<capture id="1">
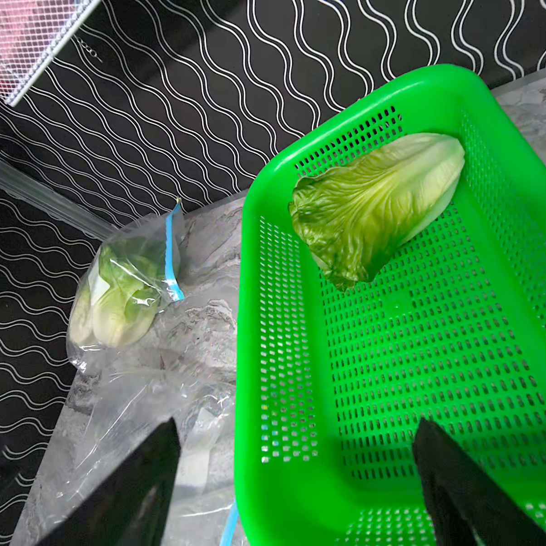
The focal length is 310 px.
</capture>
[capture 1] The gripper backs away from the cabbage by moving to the left.
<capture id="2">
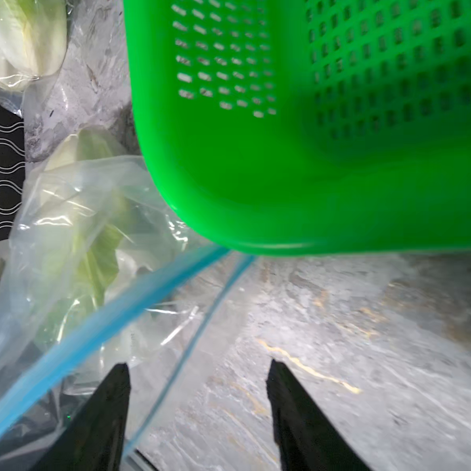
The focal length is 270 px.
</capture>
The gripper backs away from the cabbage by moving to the right.
